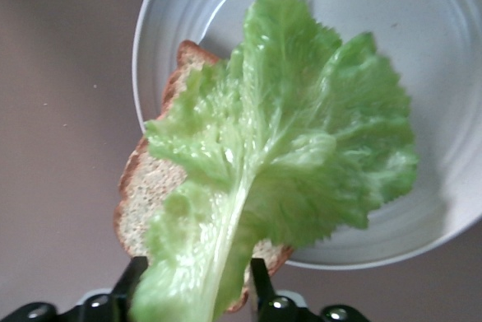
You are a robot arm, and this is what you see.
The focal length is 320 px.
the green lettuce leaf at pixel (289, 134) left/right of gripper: right
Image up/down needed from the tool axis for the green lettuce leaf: up
